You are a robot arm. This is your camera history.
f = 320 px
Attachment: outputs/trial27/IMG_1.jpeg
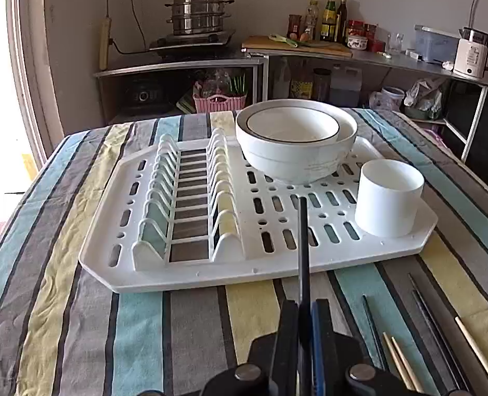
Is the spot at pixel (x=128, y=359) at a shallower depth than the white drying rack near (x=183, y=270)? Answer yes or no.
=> yes
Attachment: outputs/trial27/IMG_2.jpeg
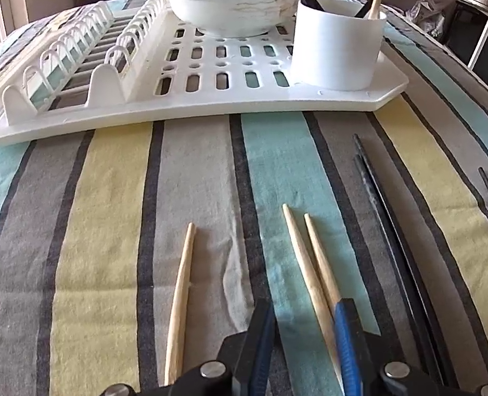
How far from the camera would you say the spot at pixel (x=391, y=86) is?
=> about 0.226m
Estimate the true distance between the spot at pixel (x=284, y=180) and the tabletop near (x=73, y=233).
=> about 0.119m
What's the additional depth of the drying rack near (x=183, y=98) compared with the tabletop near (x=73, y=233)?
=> about 0.063m
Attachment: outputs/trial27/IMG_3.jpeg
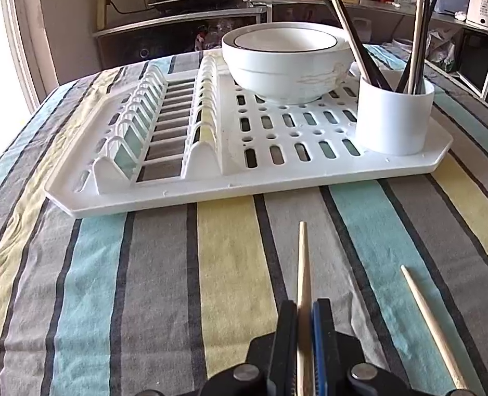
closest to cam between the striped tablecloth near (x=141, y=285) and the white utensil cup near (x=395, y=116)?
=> the striped tablecloth
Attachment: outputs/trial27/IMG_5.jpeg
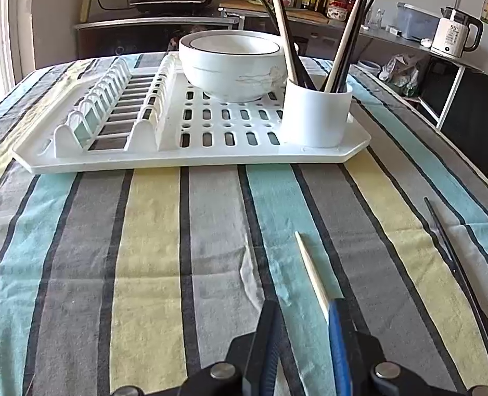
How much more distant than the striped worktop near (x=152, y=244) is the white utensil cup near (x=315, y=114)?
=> about 0.075m
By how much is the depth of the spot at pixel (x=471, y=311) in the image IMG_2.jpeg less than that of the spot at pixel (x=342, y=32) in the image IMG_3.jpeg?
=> 0.223m
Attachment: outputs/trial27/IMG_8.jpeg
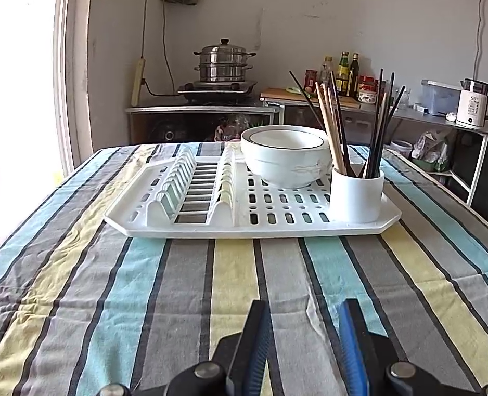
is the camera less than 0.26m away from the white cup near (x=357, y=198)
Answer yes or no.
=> no
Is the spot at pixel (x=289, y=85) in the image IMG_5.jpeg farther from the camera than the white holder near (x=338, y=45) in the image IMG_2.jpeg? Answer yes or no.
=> yes
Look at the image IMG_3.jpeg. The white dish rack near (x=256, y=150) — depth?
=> about 0.287m
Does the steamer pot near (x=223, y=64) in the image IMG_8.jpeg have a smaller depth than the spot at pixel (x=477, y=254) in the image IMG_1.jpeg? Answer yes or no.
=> no
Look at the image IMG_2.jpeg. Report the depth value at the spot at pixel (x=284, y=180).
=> about 0.177m
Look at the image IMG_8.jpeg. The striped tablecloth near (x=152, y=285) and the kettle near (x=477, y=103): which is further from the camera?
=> the kettle
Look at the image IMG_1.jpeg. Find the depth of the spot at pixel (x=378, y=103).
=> about 1.519m
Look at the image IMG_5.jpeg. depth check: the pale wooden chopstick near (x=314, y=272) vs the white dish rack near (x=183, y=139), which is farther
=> the white dish rack
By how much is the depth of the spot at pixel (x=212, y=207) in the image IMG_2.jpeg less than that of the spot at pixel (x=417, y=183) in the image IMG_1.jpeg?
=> 0.136m
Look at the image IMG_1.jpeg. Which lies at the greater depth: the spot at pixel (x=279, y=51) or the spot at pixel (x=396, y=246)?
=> the spot at pixel (x=279, y=51)
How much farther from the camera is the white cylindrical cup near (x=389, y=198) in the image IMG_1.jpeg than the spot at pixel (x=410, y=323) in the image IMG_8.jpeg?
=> 0.045m
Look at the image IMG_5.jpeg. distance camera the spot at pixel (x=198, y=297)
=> about 0.189m
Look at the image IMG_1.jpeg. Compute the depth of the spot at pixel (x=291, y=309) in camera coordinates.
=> about 0.109m
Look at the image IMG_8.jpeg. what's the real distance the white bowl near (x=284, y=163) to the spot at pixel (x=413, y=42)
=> about 1.606m
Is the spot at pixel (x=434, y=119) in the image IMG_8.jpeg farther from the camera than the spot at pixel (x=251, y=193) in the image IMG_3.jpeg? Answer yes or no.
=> yes
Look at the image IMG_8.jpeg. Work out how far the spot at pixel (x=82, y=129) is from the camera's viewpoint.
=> about 1.230m
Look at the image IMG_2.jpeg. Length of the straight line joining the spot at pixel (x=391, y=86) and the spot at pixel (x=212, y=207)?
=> about 0.174m
